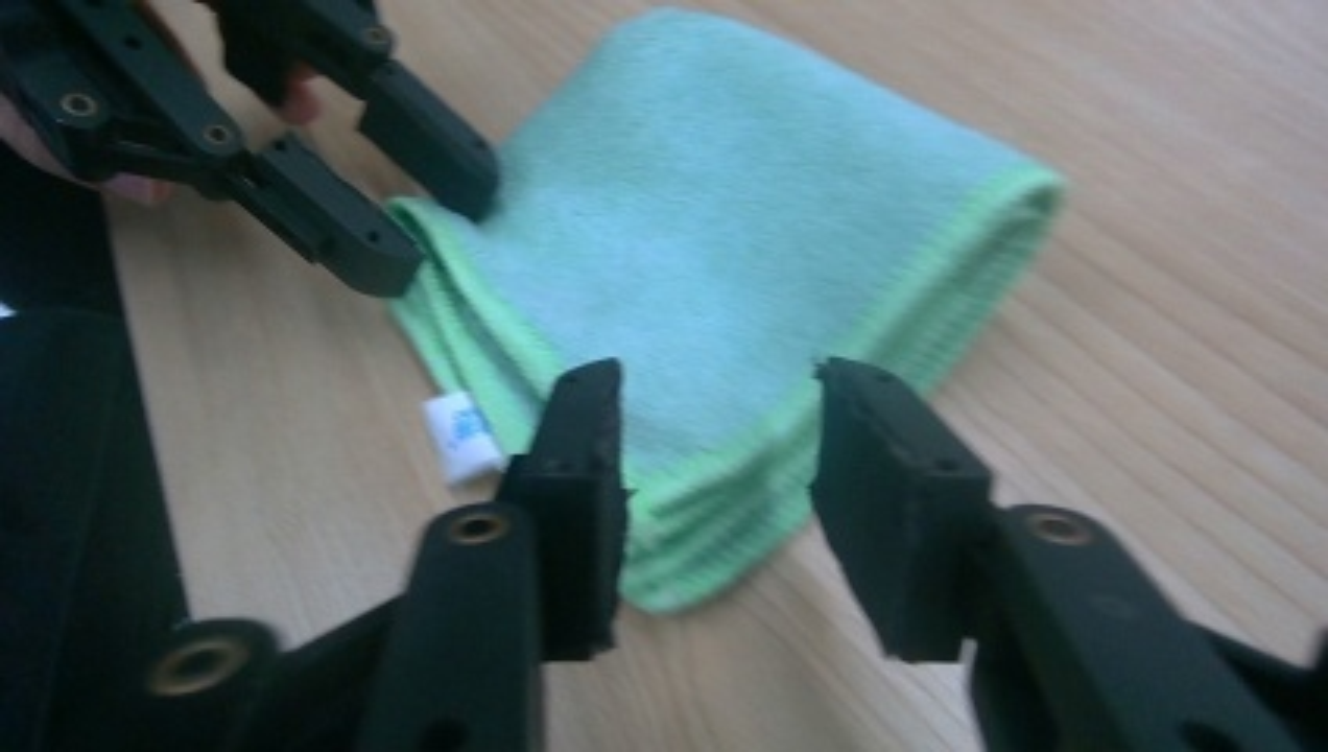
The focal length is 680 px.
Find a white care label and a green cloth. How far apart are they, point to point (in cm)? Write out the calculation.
White care label: pixel (471, 459), depth: about 15.6 cm
Green cloth: pixel (753, 220), depth: about 15.7 cm
Offset in the image plane: about 8.5 cm
Depth offset = 15.7 - 15.6 = 0.1 cm
Distance = sqrt(offset in the image plane^2 + depth offset^2) = sqrt(8.5^2 + 0.1^2) = 8.5 cm
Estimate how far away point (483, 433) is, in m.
0.159
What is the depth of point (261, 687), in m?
0.054
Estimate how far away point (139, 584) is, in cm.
17.8
